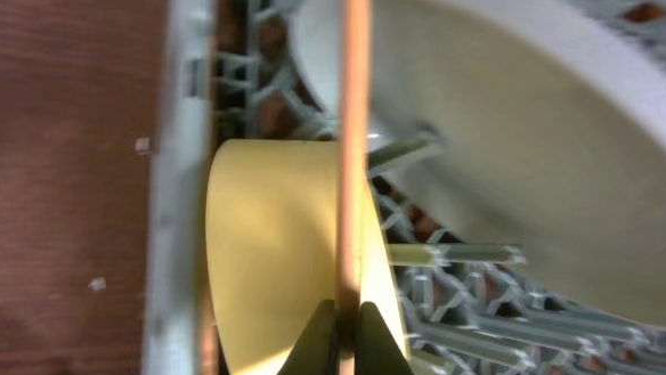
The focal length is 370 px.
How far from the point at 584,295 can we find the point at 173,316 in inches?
7.05

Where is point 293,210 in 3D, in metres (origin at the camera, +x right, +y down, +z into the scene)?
(-0.012, 0.007, 0.116)

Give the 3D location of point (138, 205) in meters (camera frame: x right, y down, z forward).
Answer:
(-0.107, 0.010, 0.206)

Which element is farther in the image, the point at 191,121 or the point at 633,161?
the point at 191,121

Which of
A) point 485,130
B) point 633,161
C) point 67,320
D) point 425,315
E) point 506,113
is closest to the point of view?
point 633,161

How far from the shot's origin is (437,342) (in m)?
0.235

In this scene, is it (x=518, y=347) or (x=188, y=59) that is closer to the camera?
(x=188, y=59)

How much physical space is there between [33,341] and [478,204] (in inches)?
9.35

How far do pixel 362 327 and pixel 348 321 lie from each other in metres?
0.011

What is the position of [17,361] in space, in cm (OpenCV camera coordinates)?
(-14.6, 8.1, 17.4)

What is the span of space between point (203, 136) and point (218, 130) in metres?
0.097

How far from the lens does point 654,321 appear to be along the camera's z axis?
13.8cm

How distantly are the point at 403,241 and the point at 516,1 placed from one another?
0.614 ft

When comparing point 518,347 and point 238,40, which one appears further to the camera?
point 238,40

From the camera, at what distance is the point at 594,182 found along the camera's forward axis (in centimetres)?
11.7

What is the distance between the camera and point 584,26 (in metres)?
0.075

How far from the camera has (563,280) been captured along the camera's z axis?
0.601 ft

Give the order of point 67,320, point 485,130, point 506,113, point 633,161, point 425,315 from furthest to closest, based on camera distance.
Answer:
1. point 425,315
2. point 67,320
3. point 485,130
4. point 506,113
5. point 633,161

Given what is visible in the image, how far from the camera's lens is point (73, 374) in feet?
0.595

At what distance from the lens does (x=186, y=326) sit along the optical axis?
11.3 cm

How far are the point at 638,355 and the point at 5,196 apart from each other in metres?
0.507

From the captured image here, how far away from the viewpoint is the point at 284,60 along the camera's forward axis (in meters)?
0.240

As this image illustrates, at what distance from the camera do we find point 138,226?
0.669 ft
